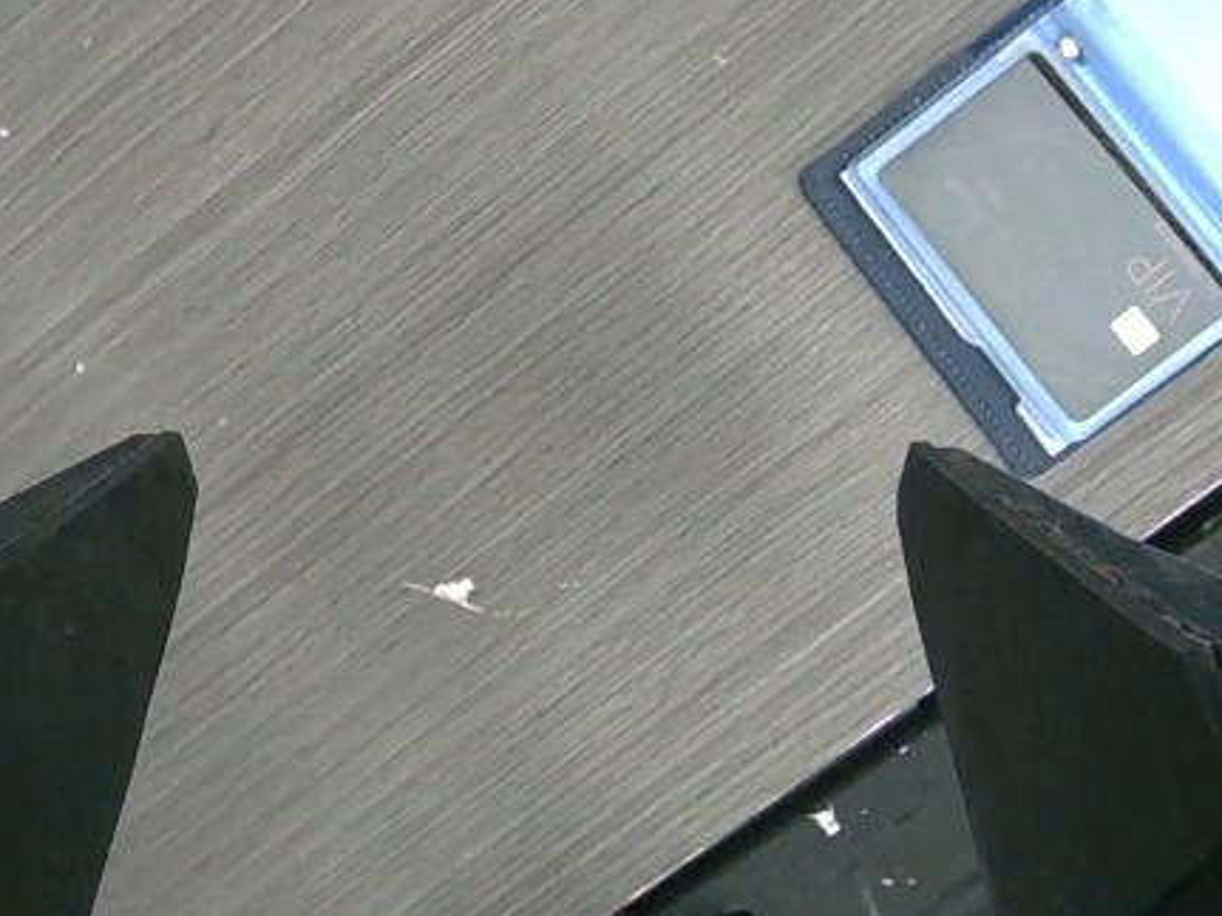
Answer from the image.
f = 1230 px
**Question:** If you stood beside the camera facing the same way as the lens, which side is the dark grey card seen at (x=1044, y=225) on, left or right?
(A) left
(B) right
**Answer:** B

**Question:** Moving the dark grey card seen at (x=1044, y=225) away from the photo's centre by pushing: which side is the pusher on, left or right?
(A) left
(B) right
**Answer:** A

